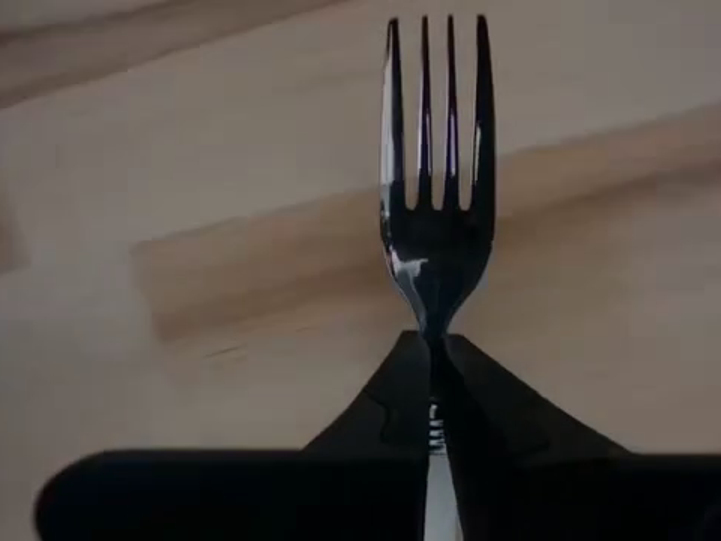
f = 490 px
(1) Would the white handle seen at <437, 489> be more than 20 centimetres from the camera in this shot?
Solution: nope
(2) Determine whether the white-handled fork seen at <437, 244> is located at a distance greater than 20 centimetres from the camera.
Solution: nope
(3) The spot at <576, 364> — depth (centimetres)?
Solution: about 12.7 centimetres
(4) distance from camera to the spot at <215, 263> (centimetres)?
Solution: about 12.9 centimetres
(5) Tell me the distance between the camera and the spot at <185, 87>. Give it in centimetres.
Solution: about 12.1 centimetres
